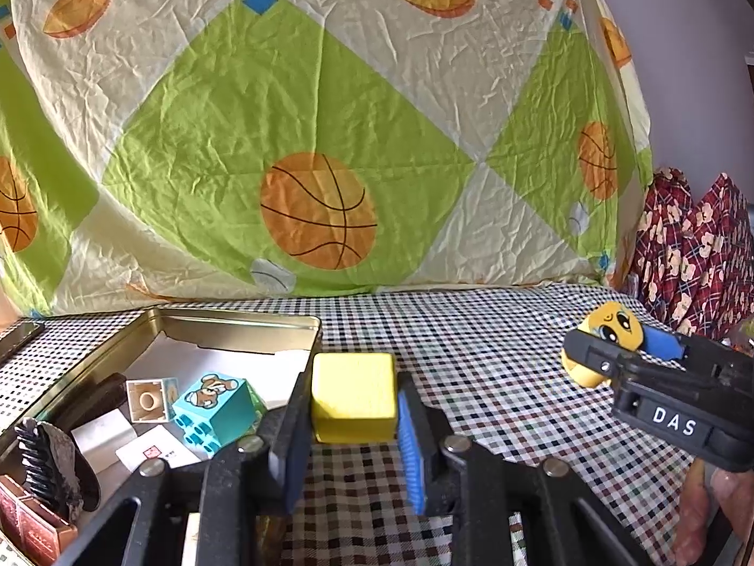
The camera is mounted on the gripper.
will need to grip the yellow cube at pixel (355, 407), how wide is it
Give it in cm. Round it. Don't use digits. Three centimetres
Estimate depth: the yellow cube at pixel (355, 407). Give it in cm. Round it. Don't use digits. Ten centimetres
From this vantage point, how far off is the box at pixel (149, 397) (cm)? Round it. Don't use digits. Nineteen centimetres
